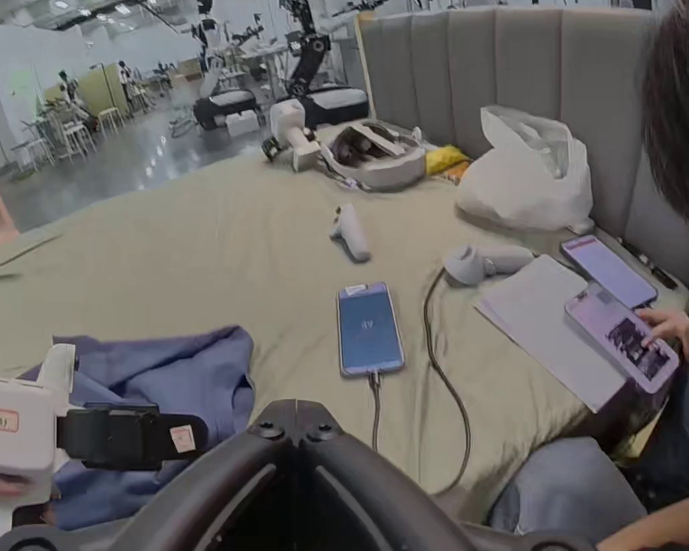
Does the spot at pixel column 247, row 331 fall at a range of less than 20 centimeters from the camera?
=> No
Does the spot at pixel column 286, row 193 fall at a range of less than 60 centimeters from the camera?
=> No
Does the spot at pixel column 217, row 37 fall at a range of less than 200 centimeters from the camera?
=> No
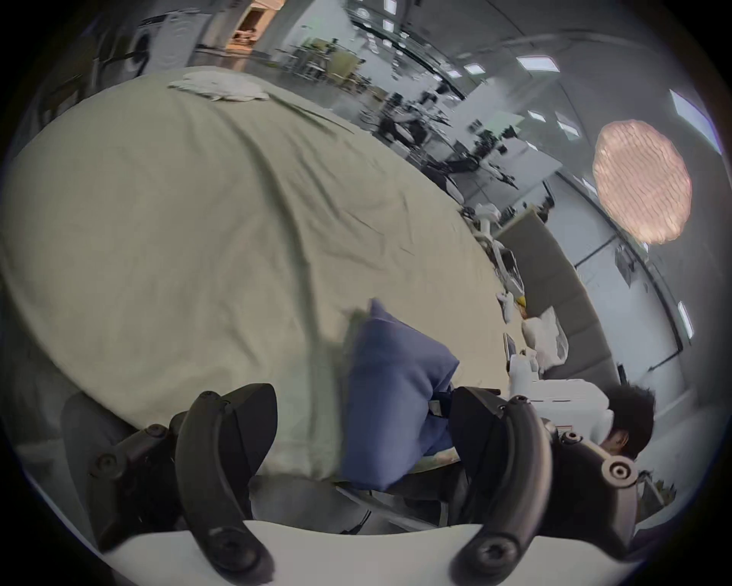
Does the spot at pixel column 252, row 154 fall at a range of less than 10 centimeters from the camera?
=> No
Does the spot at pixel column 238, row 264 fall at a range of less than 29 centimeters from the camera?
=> Yes
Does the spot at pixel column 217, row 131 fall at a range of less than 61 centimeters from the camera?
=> Yes
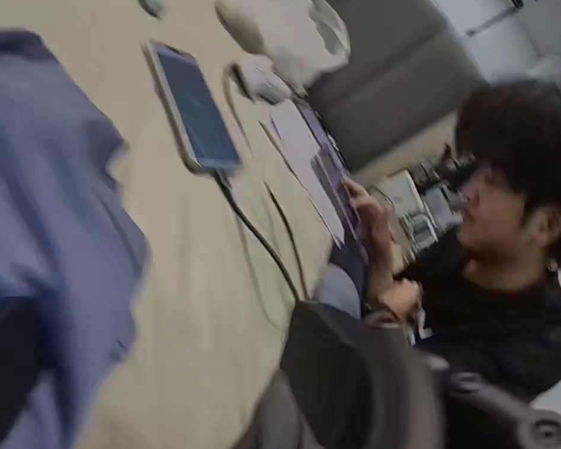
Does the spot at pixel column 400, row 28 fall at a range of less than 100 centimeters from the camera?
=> Yes
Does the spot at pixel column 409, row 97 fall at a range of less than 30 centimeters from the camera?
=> No
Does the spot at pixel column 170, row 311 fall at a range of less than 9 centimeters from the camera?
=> No
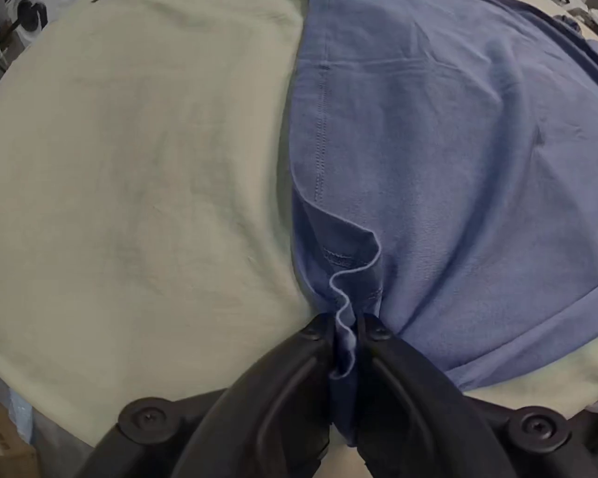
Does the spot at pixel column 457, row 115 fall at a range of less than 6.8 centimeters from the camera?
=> No
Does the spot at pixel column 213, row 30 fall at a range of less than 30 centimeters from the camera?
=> Yes
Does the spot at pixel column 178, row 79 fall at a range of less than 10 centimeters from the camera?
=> No
